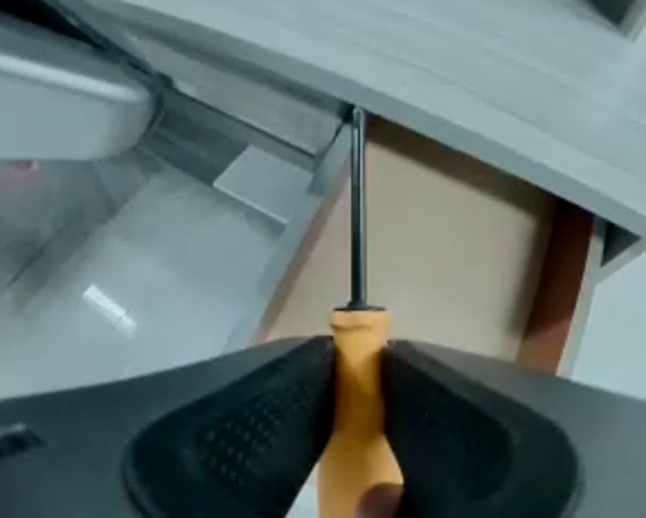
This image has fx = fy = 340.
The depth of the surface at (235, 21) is 14.3 cm.
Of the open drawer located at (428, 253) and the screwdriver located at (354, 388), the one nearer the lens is the screwdriver.
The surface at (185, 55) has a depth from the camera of 21.6 cm.
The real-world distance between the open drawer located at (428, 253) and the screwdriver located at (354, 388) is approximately 16.2 cm.
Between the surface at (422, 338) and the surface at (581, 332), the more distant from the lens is the surface at (422, 338).
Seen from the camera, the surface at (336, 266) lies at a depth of 25.7 cm.
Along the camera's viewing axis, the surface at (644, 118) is 14.9 cm out.
